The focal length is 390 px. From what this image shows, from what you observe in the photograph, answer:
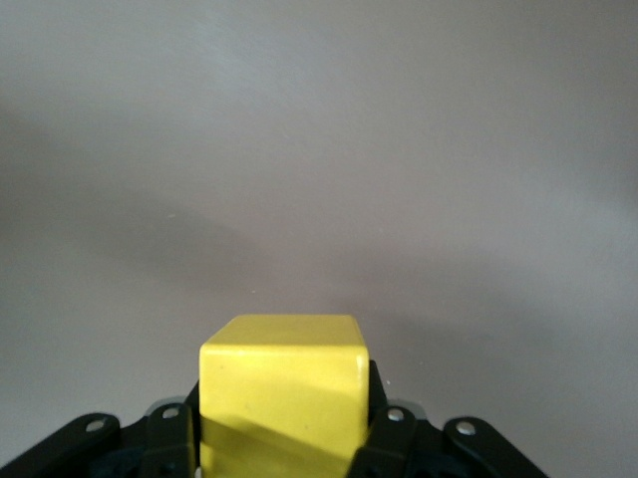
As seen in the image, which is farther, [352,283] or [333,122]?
[352,283]

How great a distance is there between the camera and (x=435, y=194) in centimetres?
28.8

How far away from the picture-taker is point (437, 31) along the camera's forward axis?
0.27 metres

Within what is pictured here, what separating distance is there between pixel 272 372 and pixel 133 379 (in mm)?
297

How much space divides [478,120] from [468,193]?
52 millimetres

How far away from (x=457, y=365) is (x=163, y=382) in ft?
0.84

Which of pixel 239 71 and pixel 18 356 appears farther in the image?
pixel 18 356

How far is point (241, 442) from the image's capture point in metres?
0.11

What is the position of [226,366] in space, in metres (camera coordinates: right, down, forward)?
(-0.028, 0.038, 0.114)

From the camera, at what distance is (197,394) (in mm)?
127

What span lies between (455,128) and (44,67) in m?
0.32

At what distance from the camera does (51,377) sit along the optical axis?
14.13 inches

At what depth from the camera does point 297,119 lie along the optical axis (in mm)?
288

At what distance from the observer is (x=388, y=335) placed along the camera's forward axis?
31.3 cm

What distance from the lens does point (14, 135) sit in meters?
0.32

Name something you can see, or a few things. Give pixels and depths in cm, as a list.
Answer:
- yellow block [282,393]: 11.3 cm

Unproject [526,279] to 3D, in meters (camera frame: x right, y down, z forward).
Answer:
(0.157, 0.030, 0.292)

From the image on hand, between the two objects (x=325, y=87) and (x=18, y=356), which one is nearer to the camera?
(x=325, y=87)
